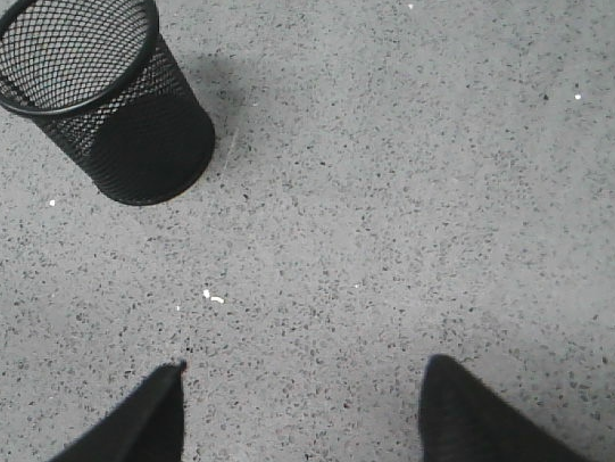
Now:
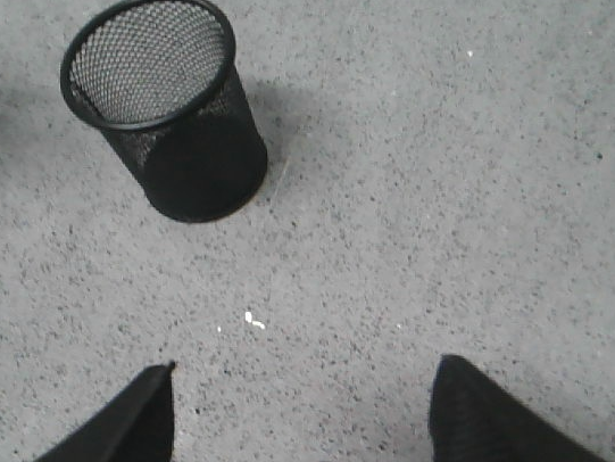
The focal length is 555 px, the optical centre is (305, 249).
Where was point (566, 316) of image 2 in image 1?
[520, 260]
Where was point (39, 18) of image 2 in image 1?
out of view
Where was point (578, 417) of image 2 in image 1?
[536, 357]
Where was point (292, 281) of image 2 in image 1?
[248, 253]
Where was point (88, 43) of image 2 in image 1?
[9, 32]
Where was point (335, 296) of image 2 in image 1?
[292, 263]
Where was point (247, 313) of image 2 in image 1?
[205, 290]
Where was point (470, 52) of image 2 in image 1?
[410, 5]
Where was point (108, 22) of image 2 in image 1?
[29, 8]
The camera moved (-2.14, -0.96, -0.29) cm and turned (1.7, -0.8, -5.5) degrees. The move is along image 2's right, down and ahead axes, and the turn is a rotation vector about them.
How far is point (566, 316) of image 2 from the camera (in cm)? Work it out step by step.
Match in image 1: (520, 260)
Lens distortion: small
With the camera's turn undone = (520, 260) rotated by (-1.7, 0.8, 5.5) degrees = (526, 298)
Parallax in x = 526 - 566 = -40 px
Pixels from centre = 526 - 305 = 221 px
Depth = (focal length · move right - pixels from centre · move ahead) / parallax = (555 · (-2.14) - 221 · (-0.29)) / (-40) = (-1187.7 - (-64.09)) / (-40) = -1123.61 / (-40) = 28.1 cm
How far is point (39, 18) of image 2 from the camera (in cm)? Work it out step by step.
Match in image 1: out of view, so can't triangulate
Depth ≈ 45.2 cm
